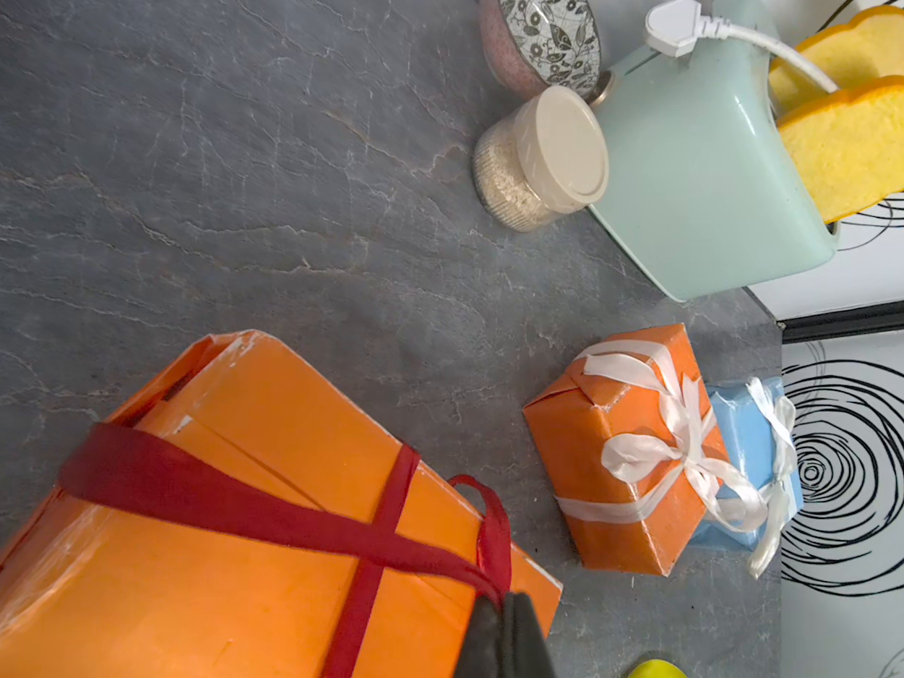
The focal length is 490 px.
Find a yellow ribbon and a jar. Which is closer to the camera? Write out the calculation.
Yellow ribbon: pixel (655, 671), depth ≈ 42.9 cm
Jar: pixel (539, 156), depth ≈ 31.9 cm
Compare the depths: 31.9 < 42.9
Closer to the camera: jar
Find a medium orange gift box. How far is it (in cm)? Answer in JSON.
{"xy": [621, 424], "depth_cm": 32.7}
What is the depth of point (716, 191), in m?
0.38
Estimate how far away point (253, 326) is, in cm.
25.6
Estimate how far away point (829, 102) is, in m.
0.34
